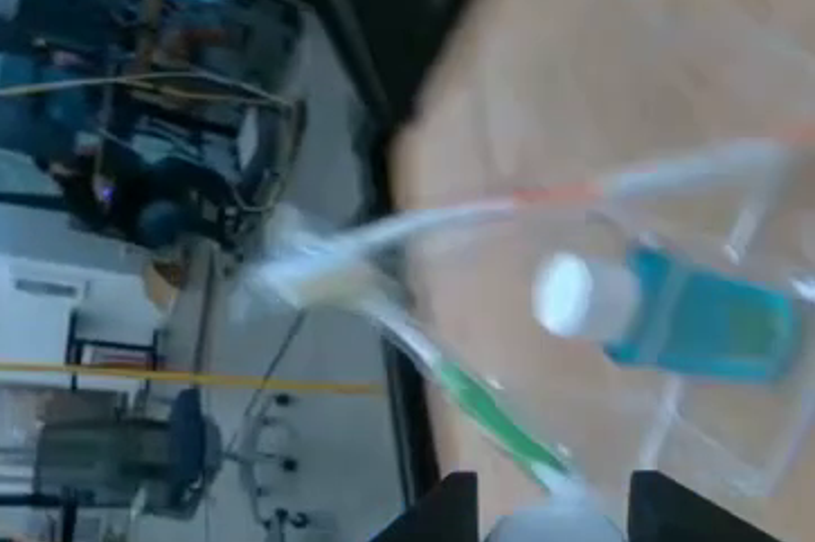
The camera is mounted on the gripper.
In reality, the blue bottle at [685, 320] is 3 cm wide.
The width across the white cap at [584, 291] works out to 2 cm.
